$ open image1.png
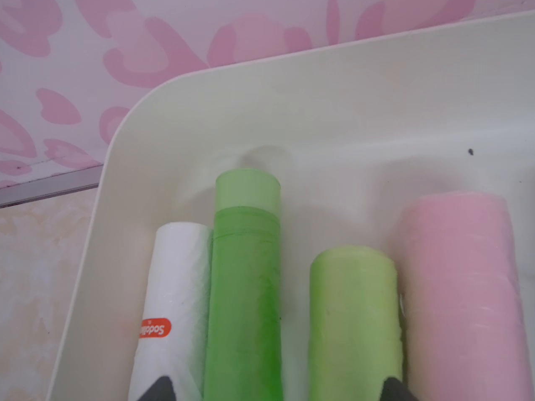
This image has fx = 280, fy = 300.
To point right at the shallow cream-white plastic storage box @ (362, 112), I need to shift 5.5cm to the right and 7.1cm up.
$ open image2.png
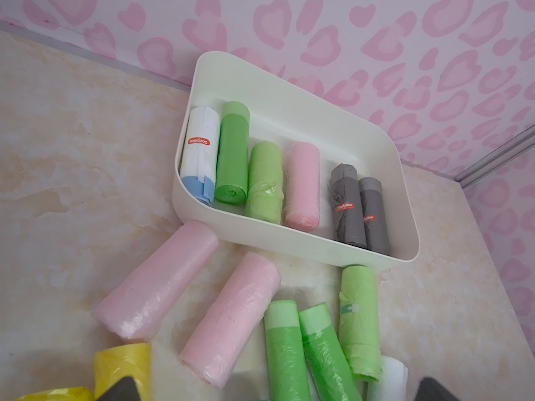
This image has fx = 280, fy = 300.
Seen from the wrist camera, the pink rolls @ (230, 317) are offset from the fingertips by 4.6cm to the left.
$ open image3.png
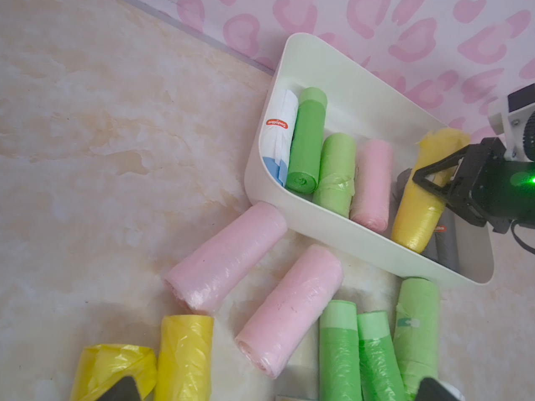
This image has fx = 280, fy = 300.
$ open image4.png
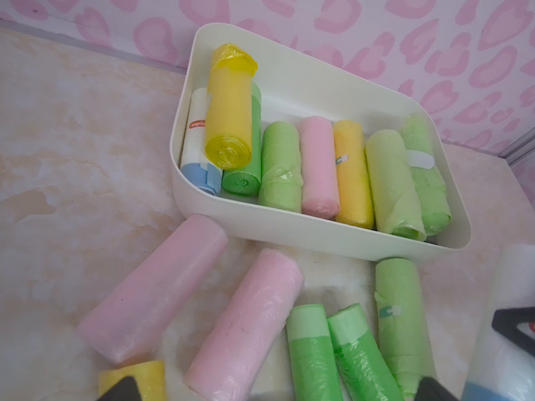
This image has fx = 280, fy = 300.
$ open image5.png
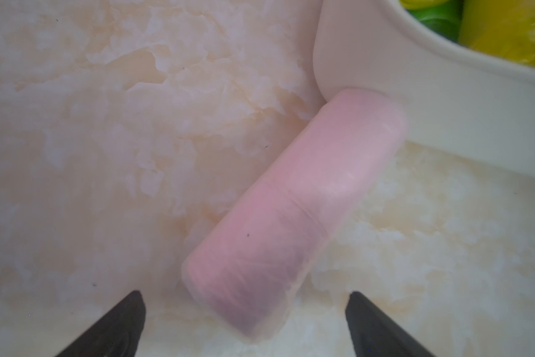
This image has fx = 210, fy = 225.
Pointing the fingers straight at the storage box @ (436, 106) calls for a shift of 9.3cm to the right and 7.5cm up.
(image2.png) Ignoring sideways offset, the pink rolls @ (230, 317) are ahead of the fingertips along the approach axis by 15.5cm.
